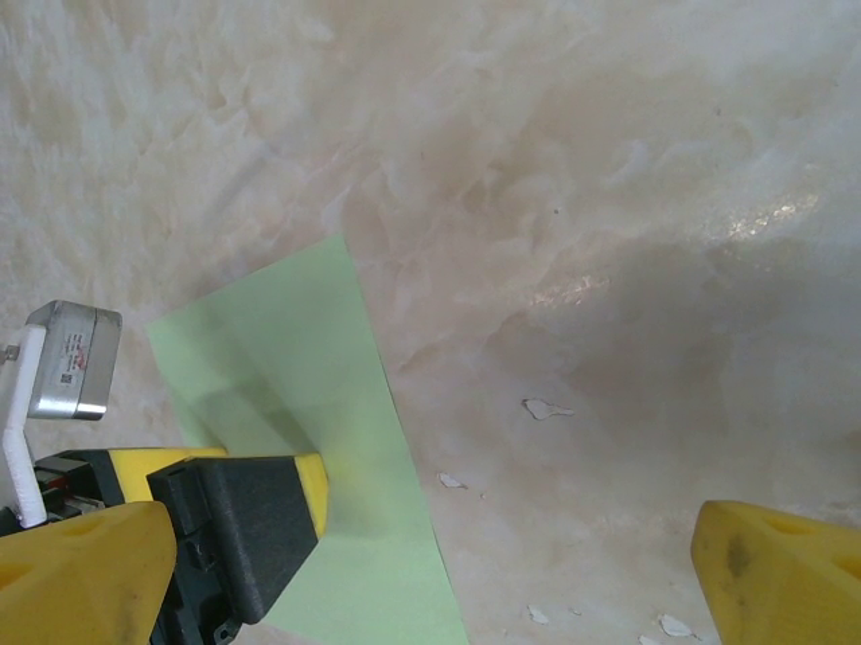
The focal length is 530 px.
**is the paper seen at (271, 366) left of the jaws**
Yep

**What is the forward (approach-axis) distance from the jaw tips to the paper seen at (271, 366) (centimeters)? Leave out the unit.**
14.8

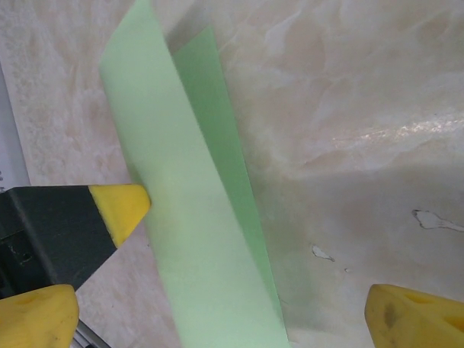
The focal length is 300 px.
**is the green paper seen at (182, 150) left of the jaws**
Yep

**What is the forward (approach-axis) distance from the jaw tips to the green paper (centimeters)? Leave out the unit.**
8.4

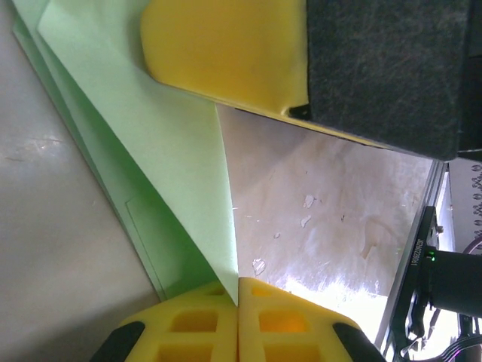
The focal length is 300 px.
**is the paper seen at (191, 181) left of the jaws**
Yep

